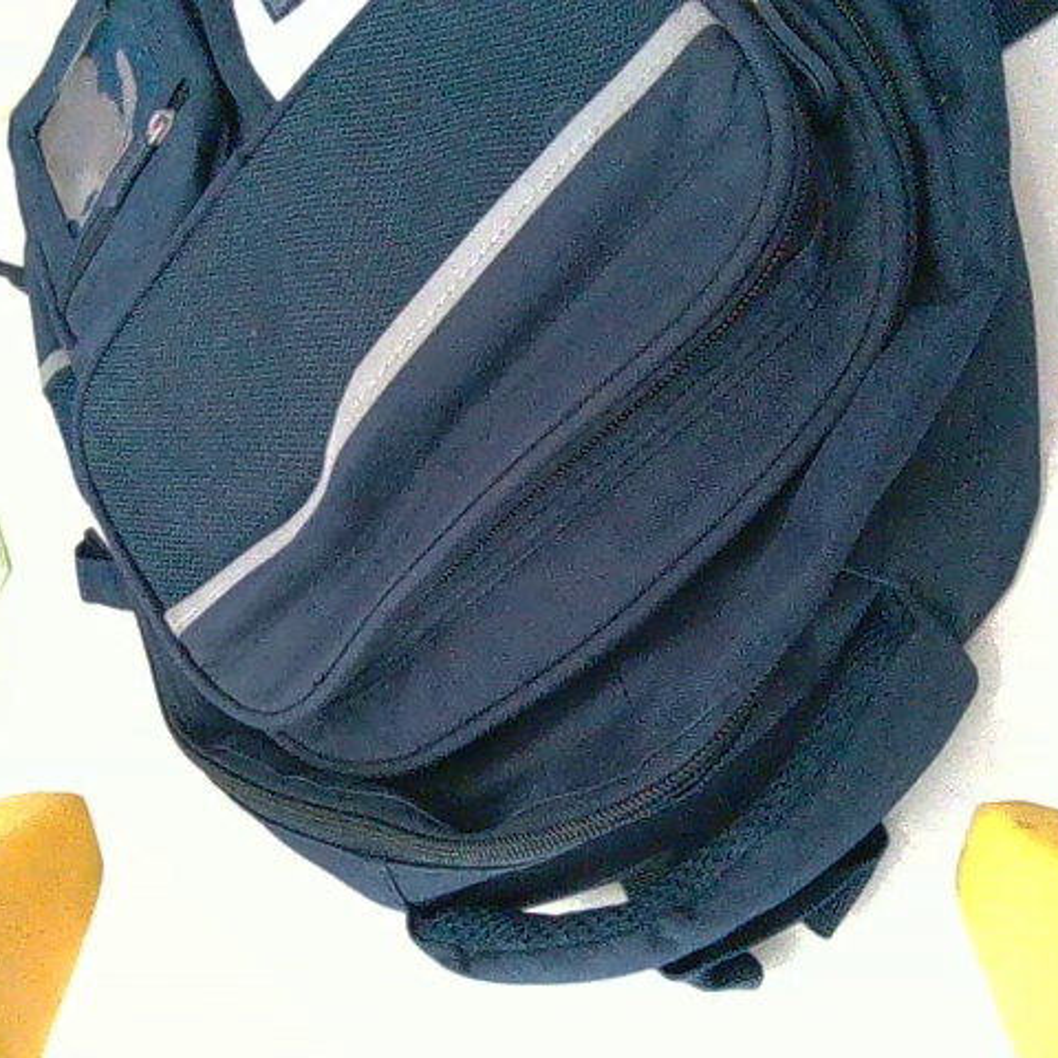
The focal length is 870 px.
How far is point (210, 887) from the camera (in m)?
0.368
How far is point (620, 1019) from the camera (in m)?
0.249
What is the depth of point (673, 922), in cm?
18.6
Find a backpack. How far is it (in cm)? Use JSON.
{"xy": [543, 397], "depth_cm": 20.0}
